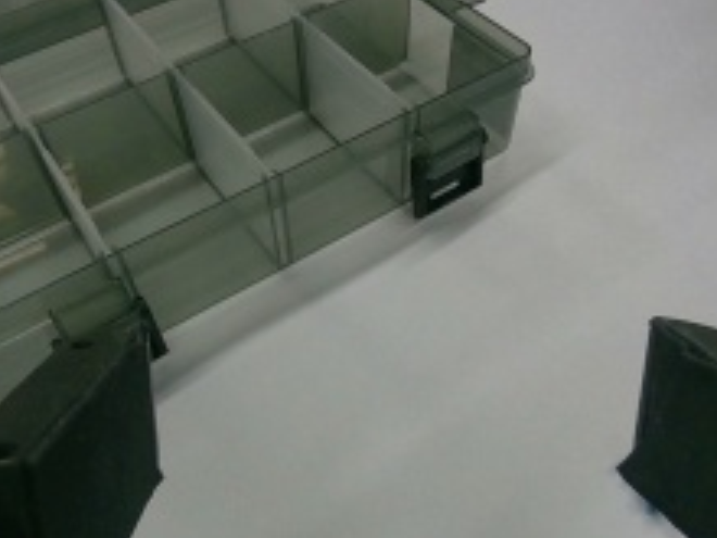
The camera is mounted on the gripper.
Input: How far does point <454, 278> lie from the point of view of this shot?
Output: 0.229 m
Input: Farther one, point <135, 405> or point <633, 252>?
Output: point <633, 252>
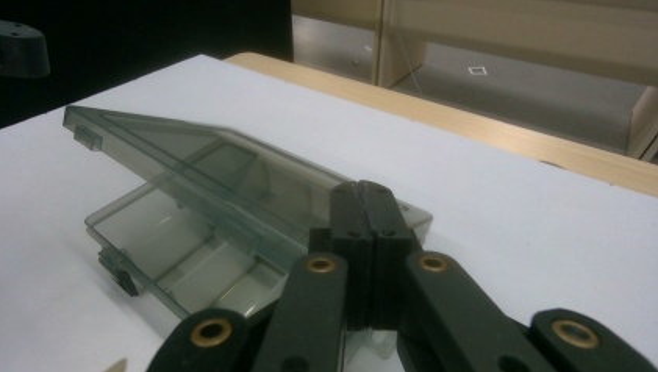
Input: How far does point <443, 216> lie from the point of view of this shot?
Output: 0.289 m
Input: Farther one, point <302, 63> or point <602, 168>?
Output: point <302, 63>
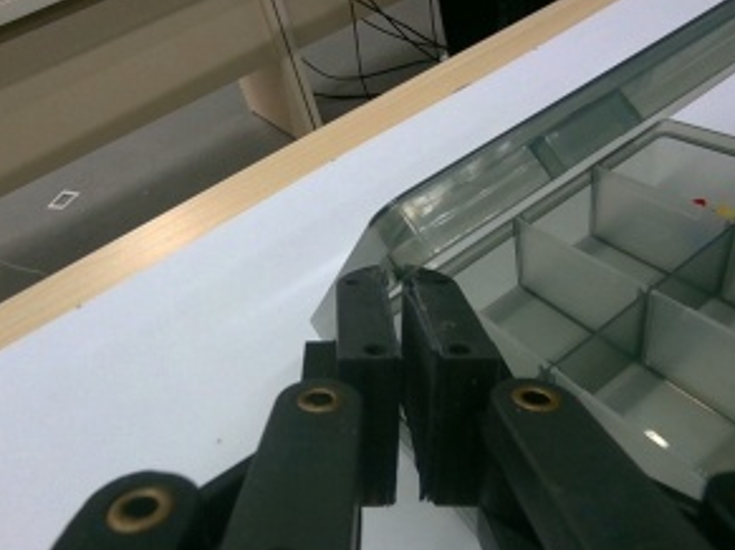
Input: How far does point <147, 351> lie from the point of view of this shot?
Output: 0.297 m
Input: Farther one, point <36, 3> or point <241, 92>?
Output: point <241, 92>
